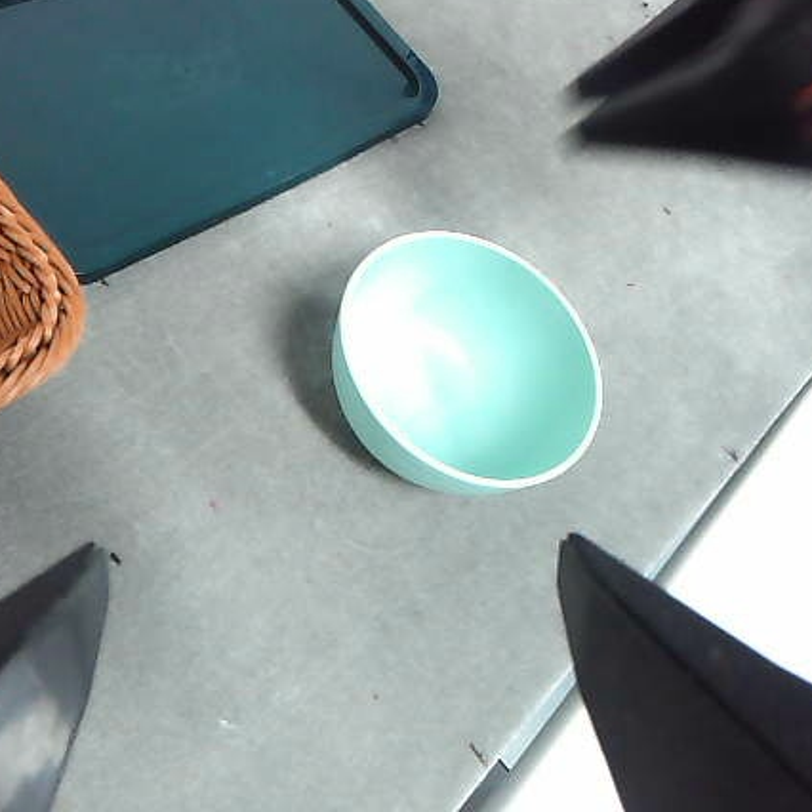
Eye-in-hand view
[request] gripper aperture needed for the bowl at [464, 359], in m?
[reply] 0.119 m.
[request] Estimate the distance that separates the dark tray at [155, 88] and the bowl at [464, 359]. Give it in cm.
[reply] 20.6 cm.
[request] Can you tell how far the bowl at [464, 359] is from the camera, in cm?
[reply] 43.1 cm.
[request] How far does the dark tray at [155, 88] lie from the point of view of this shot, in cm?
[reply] 43.7 cm.
